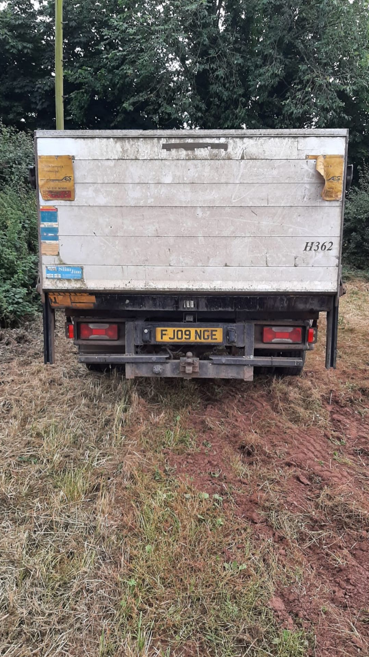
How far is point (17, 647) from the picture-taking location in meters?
1.74

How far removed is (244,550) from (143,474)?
2.89ft

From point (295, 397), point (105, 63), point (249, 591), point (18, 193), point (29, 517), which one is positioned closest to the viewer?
point (249, 591)

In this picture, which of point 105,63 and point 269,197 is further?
point 105,63

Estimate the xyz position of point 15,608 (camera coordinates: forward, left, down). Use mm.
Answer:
(1885, 823, 1361)

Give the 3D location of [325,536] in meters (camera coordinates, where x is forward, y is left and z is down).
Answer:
(2.34, -0.85, 1.26)

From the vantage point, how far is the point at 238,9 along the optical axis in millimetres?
11462

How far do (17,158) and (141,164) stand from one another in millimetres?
7395

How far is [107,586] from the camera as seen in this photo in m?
2.01

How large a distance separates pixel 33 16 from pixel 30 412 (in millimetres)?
16214

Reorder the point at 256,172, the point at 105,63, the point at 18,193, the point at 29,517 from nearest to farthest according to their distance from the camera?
the point at 29,517 → the point at 256,172 → the point at 18,193 → the point at 105,63

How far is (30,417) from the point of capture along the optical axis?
3527 mm

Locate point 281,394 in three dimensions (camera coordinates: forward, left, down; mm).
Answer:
(4084, -1018, 694)

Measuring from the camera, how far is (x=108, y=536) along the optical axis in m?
2.29

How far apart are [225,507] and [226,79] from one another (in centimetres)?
1276

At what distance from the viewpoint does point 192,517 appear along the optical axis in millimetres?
2420

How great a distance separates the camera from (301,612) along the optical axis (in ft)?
6.24

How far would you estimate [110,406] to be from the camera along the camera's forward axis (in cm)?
374

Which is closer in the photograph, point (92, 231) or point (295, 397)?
point (92, 231)

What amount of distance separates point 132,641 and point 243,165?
317 cm

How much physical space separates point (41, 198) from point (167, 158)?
1.11 meters

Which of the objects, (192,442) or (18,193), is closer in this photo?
(192,442)

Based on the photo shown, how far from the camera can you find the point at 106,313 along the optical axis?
3.68 metres
